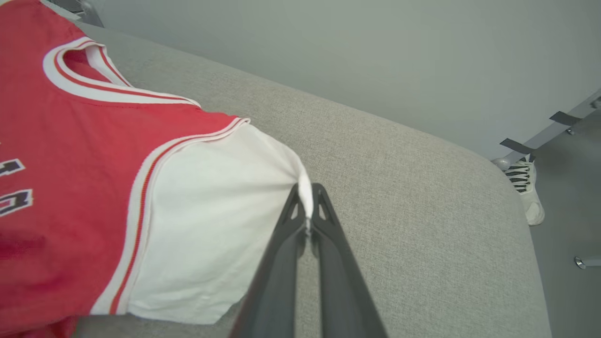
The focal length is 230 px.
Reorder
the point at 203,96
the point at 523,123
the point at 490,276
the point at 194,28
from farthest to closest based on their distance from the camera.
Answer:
the point at 194,28, the point at 523,123, the point at 203,96, the point at 490,276

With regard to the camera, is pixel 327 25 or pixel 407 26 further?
pixel 327 25

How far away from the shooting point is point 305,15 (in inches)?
16.72

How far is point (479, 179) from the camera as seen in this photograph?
314 mm

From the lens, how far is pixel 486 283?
0.762 feet

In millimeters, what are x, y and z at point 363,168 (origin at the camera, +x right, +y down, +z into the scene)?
(78, 1, 282)

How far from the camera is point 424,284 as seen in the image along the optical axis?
0.716 feet

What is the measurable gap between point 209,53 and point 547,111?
726 mm

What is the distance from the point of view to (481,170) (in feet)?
1.079

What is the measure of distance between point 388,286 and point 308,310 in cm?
7.9

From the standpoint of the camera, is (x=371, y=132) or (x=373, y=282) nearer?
(x=373, y=282)

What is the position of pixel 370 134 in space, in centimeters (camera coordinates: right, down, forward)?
(10.1, -4.8, 32.6)

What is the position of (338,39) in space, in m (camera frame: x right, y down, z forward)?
(0.074, -0.245, 0.436)

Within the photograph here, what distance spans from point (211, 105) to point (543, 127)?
59.3cm

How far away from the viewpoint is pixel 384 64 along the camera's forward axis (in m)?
0.441

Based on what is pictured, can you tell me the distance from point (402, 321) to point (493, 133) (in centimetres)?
46.3

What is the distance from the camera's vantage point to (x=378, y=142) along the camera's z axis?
0.315m

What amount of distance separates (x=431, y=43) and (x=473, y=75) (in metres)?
0.097

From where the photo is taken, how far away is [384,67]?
44.7cm

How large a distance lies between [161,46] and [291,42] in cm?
24.5

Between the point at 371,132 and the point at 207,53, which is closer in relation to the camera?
the point at 371,132

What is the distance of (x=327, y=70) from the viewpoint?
498mm

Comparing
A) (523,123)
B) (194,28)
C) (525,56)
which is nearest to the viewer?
(525,56)
